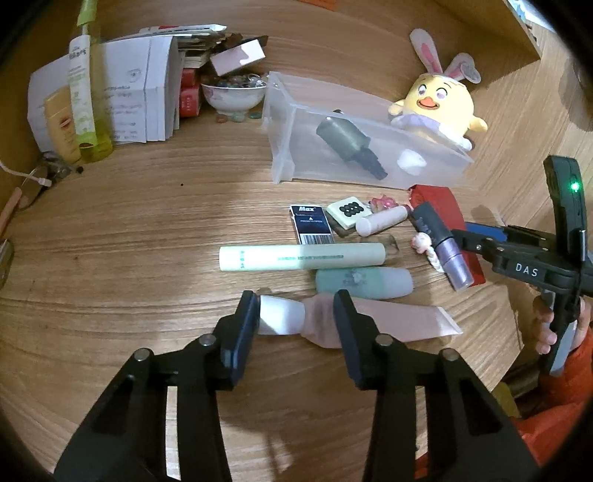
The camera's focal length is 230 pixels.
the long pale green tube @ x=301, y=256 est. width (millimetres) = 15
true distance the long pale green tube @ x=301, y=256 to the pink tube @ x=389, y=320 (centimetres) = 6.9
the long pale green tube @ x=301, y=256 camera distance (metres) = 0.138
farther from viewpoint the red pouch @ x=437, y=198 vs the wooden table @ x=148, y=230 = red pouch
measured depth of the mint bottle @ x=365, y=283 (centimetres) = 14.1
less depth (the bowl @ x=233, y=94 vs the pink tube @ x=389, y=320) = pink tube
